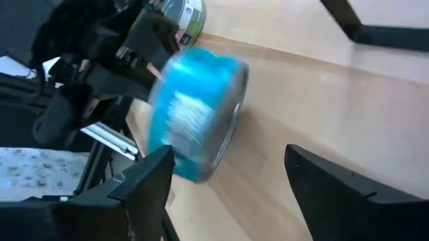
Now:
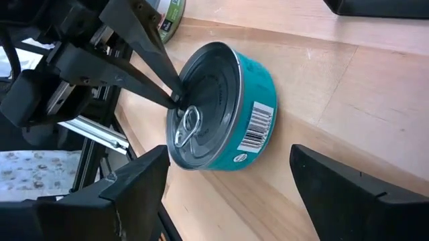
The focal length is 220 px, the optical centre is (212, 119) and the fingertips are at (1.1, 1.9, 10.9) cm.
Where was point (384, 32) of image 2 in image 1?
[399, 62]
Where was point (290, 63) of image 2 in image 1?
[304, 84]
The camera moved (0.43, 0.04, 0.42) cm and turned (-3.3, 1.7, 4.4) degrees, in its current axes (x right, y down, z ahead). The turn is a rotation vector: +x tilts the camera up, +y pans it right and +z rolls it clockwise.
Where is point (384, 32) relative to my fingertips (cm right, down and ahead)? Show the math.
In image 1: (399, 62)
Lens distortion: small
Without the rotation = (399, 62) rotated by (3.3, -1.7, -4.4) degrees = (386, 36)
Shift in y = 36 - 32 = 4 px, too small to triangulate
Estimated depth ≈ 10.2 cm
Right of the camera = (x - centre x) · depth / focal length = (384 - 212) · 10.2 / 220 = 8.0 cm
Down from the camera = (y - centre y) · depth / focal length = (32 - 119) · 10.2 / 220 = -4.0 cm
From the fingertips = (right, down, depth) - fingertips = (8.0, -4.0, 10.2) - (1.1, 1.9, 10.9) = (6.9, -5.9, -0.7) cm
Would closing now pinch that exact spot? no
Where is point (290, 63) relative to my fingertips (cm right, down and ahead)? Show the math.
In image 1: (304, 84)
Lens distortion: small
Without the rotation = (304, 84) rotated by (3.3, -1.7, -4.4) degrees = (294, 65)
Shift in x = 294 - 290 = 4 px, too small to triangulate
Estimated depth ≈ 13.8 cm
Right of the camera = (x - centre x) · depth / focal length = (290 - 212) · 13.8 / 220 = 4.9 cm
Down from the camera = (y - centre y) · depth / focal length = (63 - 119) · 13.8 / 220 = -3.5 cm
From the fingertips = (right, down, depth) - fingertips = (4.9, -3.5, 13.8) - (1.1, 1.9, 10.9) = (3.8, -5.4, 2.9) cm
Would closing now pinch that exact spot? no
